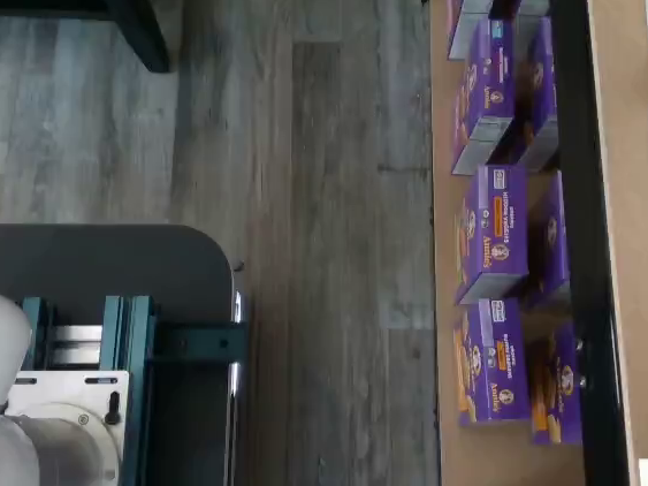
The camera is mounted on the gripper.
Q: How far does the camera sit from the point at x=68, y=86?
A: 120.3 centimeters.
Q: What depth would a depth sensor at the camera report for the point at x=136, y=189?
A: 115.3 centimeters.
Q: depth of the point at x=359, y=194
A: 113.5 centimeters.
Q: Would you say the point at x=222, y=200 sits under 50 centimeters away from the camera? Write 1 for yes and 0 for no.
A: 0
Q: Give me the depth of the point at x=385, y=256.
A: 110.6 centimeters.
Q: Say whether the point at x=258, y=165 is located less than 60 centimeters from the camera that shot this. Write 1 for yes and 0 for no.
A: 0
Q: What's the distance from my viewpoint to the point at x=378, y=24?
A: 121.3 centimeters.
